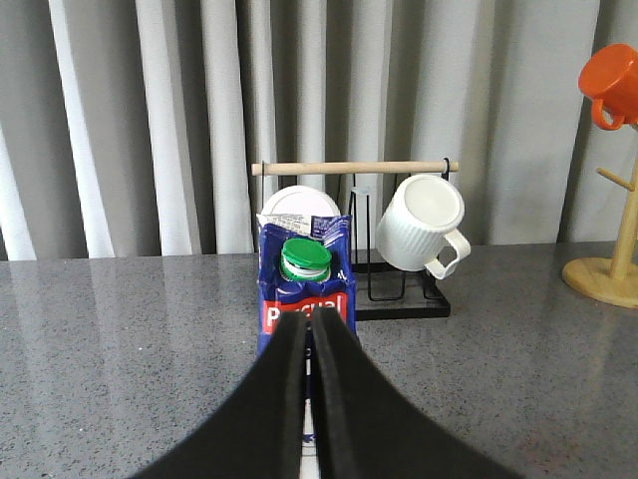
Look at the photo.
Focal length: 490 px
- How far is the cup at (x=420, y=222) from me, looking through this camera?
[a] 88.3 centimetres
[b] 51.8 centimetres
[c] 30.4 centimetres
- [b] 51.8 centimetres
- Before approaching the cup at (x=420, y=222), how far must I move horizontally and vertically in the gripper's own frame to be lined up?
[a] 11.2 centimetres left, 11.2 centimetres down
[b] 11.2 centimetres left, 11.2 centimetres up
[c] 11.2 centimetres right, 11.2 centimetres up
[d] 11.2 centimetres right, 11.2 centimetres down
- [d] 11.2 centimetres right, 11.2 centimetres down
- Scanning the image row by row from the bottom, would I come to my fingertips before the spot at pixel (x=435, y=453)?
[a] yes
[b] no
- [b] no
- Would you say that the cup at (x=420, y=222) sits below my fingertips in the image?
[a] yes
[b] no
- [b] no
